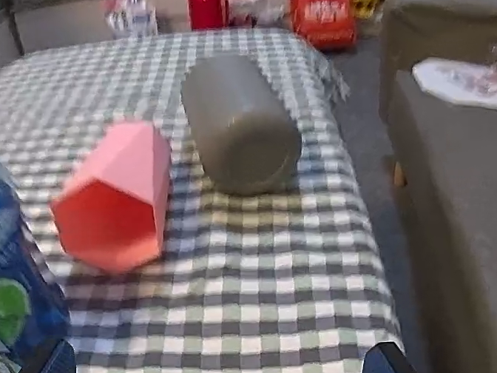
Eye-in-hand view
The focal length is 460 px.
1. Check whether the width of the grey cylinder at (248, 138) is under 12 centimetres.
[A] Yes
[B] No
[A] Yes
